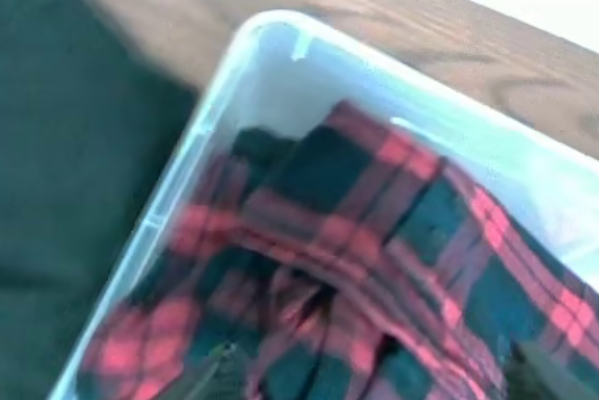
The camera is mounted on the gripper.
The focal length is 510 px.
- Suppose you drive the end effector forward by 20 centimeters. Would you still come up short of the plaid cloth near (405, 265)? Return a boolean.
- false
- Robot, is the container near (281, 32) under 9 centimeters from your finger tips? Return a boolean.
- false
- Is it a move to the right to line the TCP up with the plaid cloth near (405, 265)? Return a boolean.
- true
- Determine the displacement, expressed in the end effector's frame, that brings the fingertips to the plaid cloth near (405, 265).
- right: 2.1 centimeters, down: 6.6 centimeters, forward: 12.8 centimeters
